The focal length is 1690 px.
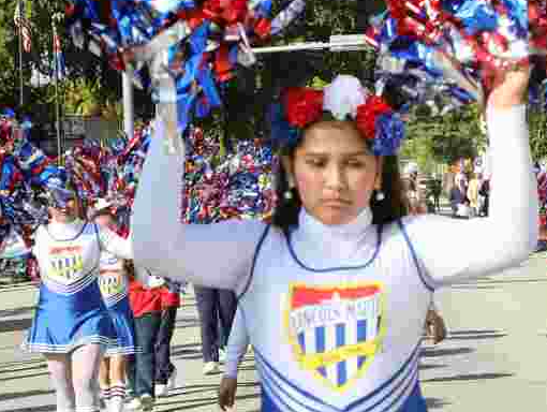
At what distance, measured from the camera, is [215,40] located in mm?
3739

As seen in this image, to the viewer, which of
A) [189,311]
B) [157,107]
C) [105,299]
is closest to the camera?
[157,107]

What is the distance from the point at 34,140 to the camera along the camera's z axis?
31.5 feet

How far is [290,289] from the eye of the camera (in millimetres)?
3963

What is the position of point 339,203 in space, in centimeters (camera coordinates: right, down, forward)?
(15, -1, 395)

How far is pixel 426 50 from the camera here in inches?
149

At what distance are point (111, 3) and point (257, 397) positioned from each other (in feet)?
34.5

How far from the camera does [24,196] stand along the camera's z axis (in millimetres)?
8819

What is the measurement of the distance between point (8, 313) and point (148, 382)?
43.5ft

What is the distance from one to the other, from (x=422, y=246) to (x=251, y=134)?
163 ft

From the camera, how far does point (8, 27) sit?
133 feet

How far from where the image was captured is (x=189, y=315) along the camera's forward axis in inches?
989

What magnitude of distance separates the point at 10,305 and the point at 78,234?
60.7 feet

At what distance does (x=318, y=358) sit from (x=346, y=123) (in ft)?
1.83

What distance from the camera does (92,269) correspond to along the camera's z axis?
1078cm

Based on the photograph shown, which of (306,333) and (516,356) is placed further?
(516,356)

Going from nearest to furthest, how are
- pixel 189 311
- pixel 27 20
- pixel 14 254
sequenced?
pixel 14 254, pixel 189 311, pixel 27 20

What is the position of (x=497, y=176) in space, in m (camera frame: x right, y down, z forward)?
(0.50, -0.07, 3.75)

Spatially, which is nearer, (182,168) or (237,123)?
(182,168)

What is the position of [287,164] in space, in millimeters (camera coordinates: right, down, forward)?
(36, -101, 4158)

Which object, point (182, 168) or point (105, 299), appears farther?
point (105, 299)

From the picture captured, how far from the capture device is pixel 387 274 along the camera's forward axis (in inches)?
155

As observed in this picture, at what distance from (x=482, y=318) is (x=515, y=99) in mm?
18828
